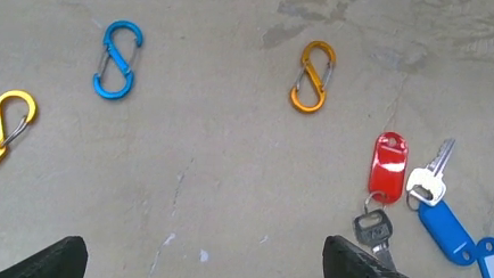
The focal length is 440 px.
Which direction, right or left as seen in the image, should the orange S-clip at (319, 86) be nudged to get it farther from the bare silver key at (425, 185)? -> Left.
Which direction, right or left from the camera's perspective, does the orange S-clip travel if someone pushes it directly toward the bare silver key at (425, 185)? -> Right.
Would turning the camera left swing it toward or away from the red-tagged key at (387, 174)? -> Away from.
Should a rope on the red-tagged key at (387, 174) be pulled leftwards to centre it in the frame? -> Yes.
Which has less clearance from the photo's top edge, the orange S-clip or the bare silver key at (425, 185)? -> The orange S-clip.
